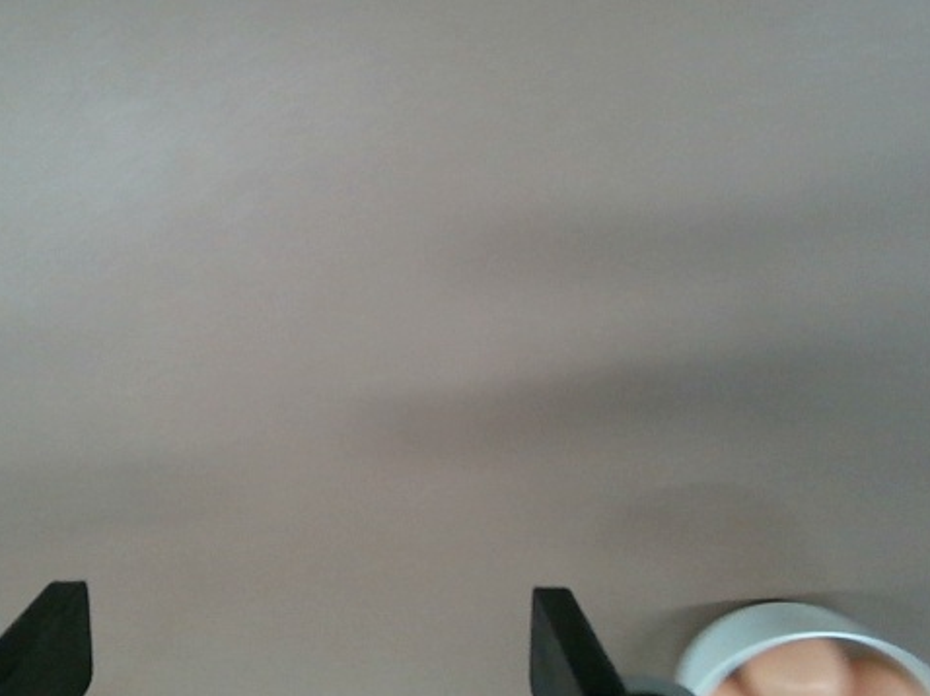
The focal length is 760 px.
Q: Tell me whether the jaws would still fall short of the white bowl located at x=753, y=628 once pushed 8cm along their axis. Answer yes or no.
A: Yes
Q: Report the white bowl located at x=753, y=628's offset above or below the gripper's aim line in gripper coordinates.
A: You'd move 105mm down.
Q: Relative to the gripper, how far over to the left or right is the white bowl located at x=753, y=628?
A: It's 198mm right.
